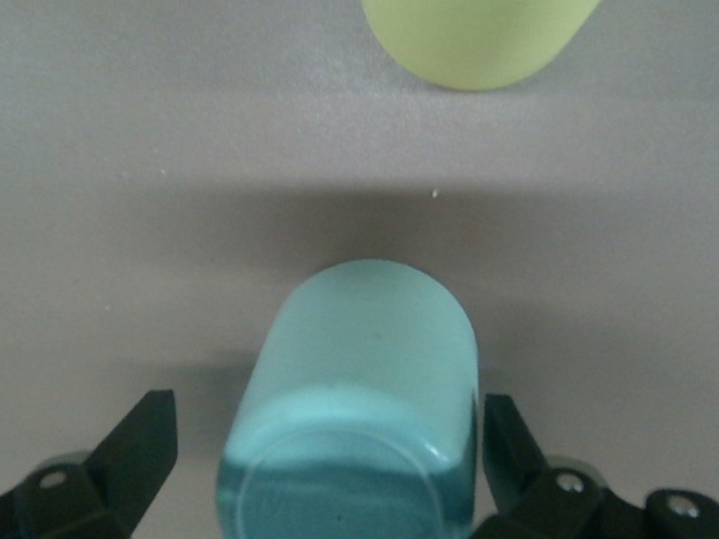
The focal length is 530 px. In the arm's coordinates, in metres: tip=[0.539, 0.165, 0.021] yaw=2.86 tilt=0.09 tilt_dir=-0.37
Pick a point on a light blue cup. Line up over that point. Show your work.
Light blue cup: pixel (349, 445)
Spot straight below the gripper: (335, 407)
Gap right in the image ≈ 0.012 m
Gap up in the image ≈ 0.021 m (measured in the arm's xy plane; from this camera angle, the point appears below the landing spot)
Image right, in the arm's axes = (cos(yaw), sin(yaw)) = (cos(2.86), sin(2.86)) = (-0.961, 0.278)
Image up, in the arm's axes = (-sin(yaw), cos(yaw)) = (-0.278, -0.961)
Move = gap right × image right + gap up × image up = 0.012 × (-0.961, 0.278) + 0.021 × (-0.278, -0.961) = (-0.017, -0.017) m
Target = tip + move = (0.539, 0.165) + (-0.017, -0.017) = (0.522, 0.148) m
Length of the move = √((-0.017)² + (-0.017)²) = 0.024 m
Lined up before the move (within 0.02 m)? 0.024 ≥ 0.02, so no
